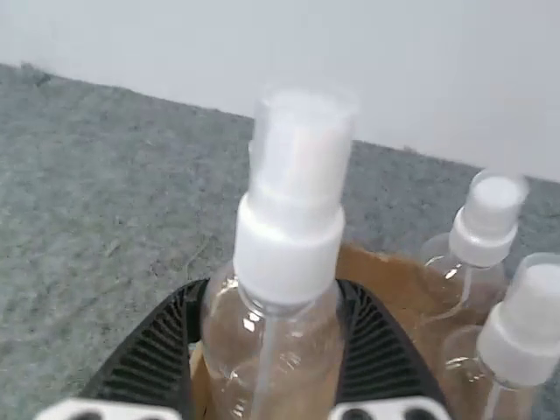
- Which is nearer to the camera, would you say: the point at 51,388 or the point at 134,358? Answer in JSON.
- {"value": "point at 134,358"}
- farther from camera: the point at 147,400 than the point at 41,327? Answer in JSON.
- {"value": false}
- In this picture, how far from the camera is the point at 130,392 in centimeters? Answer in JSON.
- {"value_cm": 8.2}
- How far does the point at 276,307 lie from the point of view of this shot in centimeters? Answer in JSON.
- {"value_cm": 10.8}
